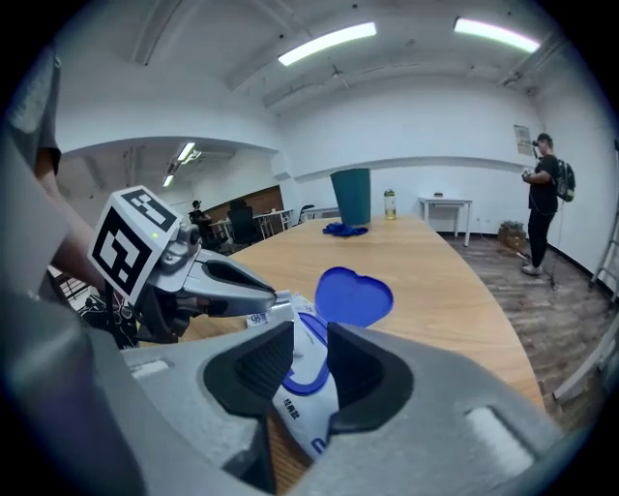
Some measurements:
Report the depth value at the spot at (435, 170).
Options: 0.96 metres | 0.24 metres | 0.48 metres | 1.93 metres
1.93 metres
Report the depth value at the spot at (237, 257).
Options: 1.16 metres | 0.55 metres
0.55 metres
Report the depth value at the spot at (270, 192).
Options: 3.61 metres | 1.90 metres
3.61 metres
